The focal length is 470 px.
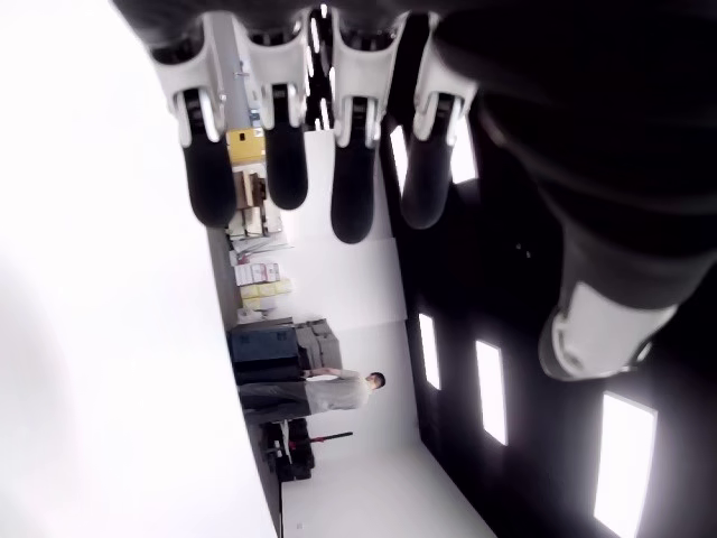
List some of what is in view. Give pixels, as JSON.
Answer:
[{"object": "rectangular ceiling lights", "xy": [622, 458]}]

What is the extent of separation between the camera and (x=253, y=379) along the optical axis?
19.234 feet

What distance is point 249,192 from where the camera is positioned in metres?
7.46
